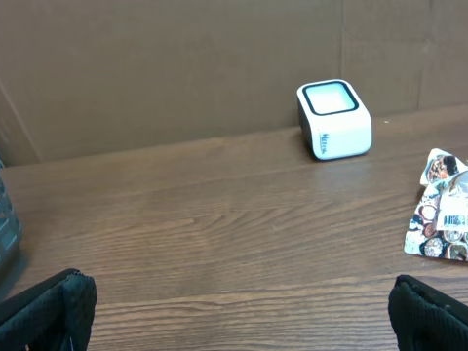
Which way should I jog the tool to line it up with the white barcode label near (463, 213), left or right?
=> Right.
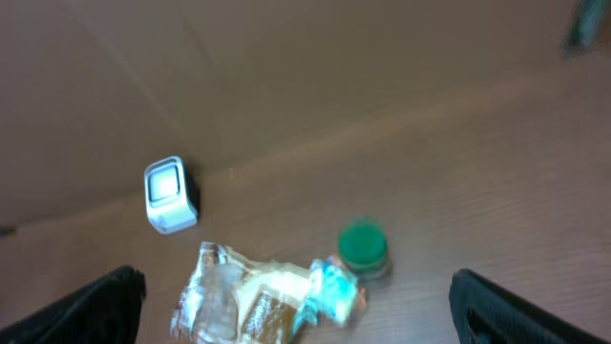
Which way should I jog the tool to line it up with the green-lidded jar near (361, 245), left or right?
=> Right.
